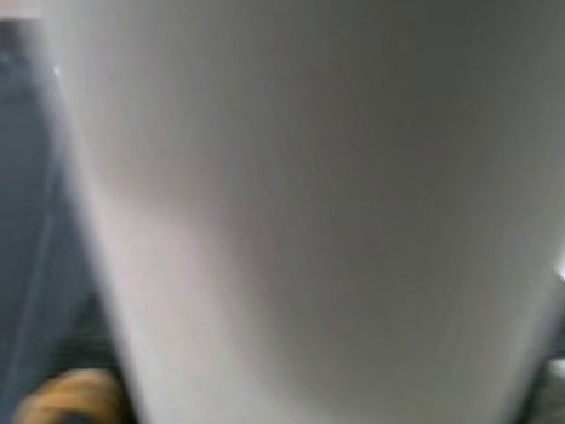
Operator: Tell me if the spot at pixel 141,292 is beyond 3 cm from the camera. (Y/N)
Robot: Y
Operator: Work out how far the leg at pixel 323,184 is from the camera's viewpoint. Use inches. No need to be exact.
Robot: About 2 in
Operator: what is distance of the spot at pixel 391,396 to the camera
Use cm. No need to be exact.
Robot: About 7 cm
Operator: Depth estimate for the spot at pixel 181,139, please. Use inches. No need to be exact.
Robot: About 2 in
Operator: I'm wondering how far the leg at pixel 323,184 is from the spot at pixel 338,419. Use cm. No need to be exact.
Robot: About 4 cm
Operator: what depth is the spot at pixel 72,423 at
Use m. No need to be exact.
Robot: About 0.06 m
